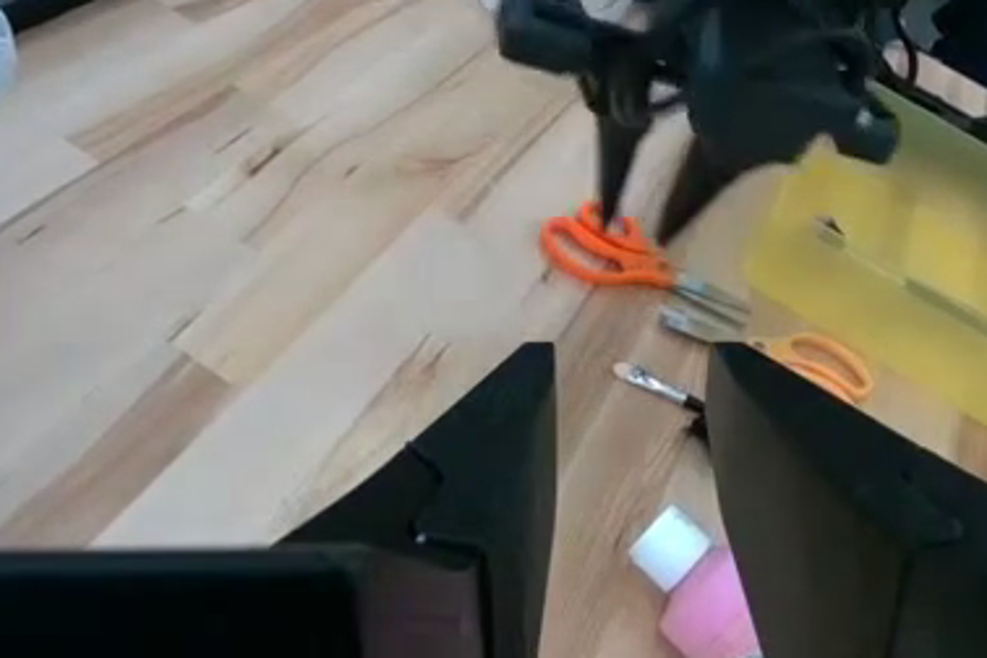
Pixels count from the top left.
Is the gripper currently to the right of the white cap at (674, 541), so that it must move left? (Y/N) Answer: N.
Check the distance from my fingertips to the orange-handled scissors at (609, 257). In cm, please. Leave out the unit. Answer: 36.5
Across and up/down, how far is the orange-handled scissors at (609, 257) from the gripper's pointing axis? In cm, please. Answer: right by 1.3, down by 11.7
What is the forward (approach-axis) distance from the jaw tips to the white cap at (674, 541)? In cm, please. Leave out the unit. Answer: 17.5
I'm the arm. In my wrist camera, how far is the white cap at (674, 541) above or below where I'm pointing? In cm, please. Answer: down by 17.1
